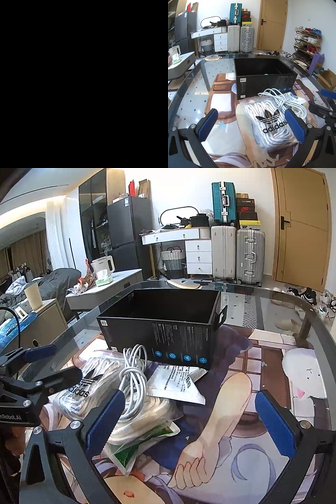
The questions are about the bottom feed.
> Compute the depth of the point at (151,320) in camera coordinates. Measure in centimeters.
19.6 centimeters.
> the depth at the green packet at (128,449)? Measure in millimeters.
121 millimeters.
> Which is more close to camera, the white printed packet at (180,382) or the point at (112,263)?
The white printed packet at (180,382).
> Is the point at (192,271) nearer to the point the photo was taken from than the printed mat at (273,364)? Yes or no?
No.
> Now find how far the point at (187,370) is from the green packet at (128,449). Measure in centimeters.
12.2 centimeters.
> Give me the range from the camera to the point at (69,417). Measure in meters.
0.126 meters.
